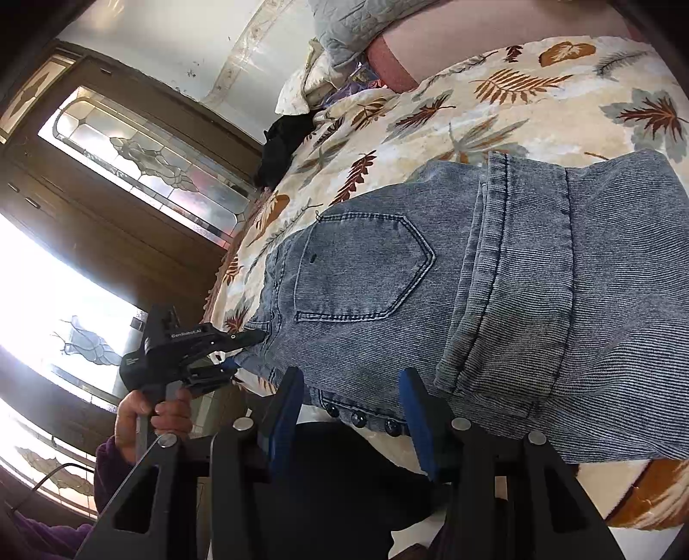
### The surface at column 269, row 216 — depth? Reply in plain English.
In this image, the depth of the surface at column 269, row 216 is roughly 0.574 m.

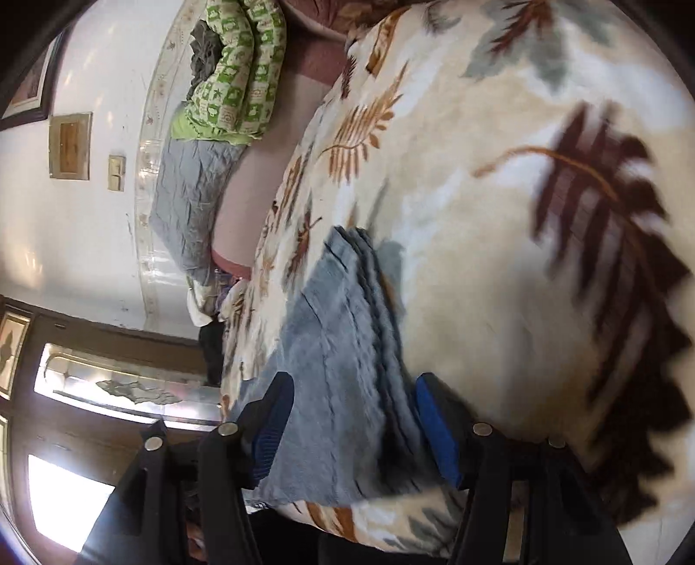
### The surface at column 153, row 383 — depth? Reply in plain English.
In this image, the depth of the surface at column 153, row 383 is roughly 1.228 m.

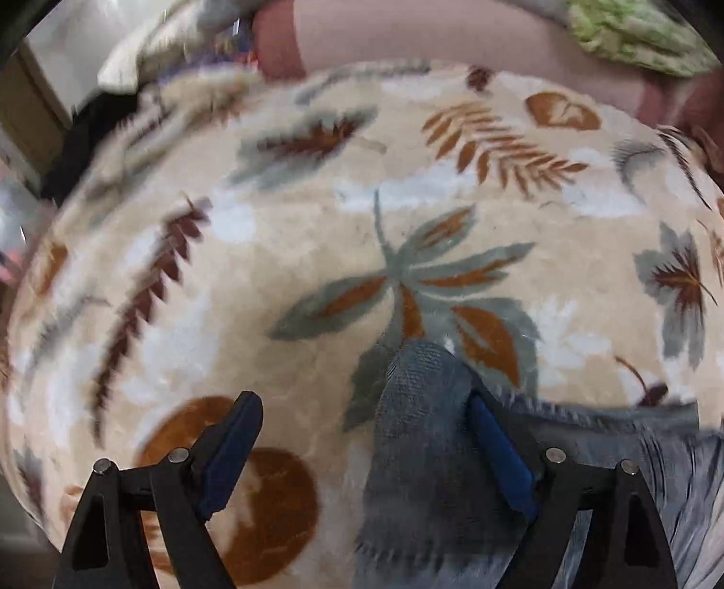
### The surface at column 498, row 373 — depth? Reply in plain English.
In this image, the depth of the surface at column 498, row 373 is roughly 0.142 m.

